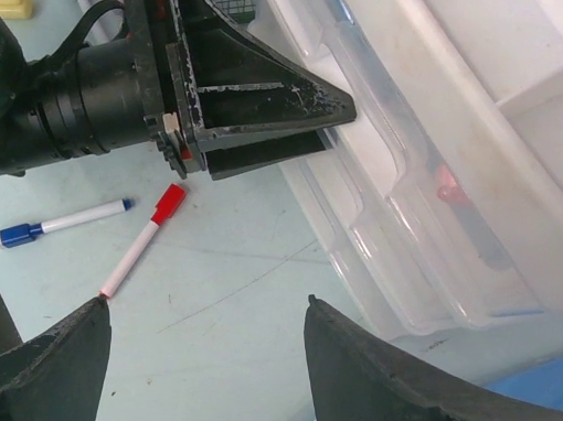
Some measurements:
Which sideways direction is toward the red-capped marker @ (170,201) for the gripper, left or right?
A) left
B) right
A
Horizontal direction for moving the red-capped marker @ (170,201) to the blue-capped marker @ (17,236)? (left/right)
A) left
B) right
A
